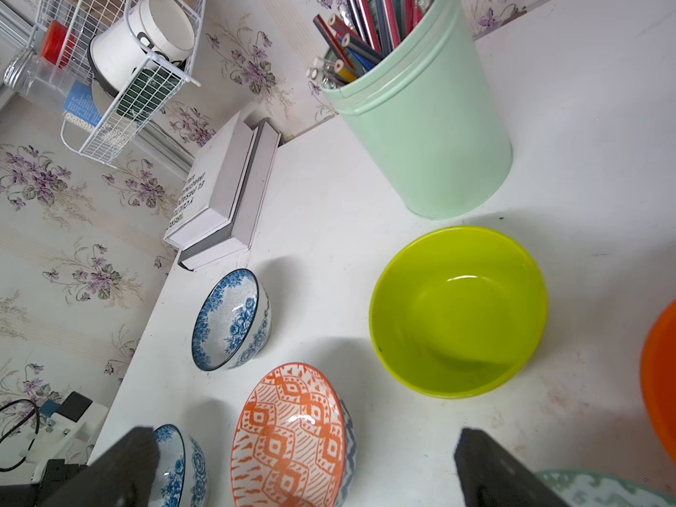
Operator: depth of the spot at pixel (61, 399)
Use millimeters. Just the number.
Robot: 530
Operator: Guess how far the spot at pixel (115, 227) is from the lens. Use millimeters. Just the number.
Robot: 650
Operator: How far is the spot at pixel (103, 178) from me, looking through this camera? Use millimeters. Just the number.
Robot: 646
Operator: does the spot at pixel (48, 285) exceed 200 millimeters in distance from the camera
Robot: yes
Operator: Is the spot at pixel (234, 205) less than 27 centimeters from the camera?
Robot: no
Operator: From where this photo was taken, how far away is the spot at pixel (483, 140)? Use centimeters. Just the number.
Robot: 26.7
